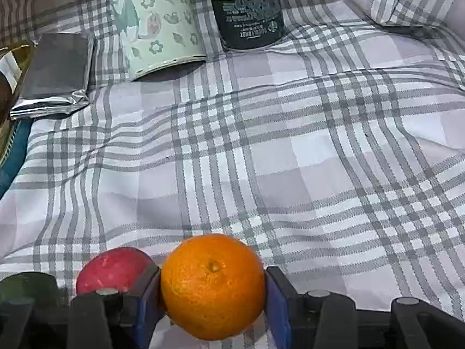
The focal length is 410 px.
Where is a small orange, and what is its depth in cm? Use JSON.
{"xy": [212, 282], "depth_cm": 12.4}
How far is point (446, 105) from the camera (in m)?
0.22
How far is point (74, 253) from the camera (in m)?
0.23
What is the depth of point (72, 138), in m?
0.28
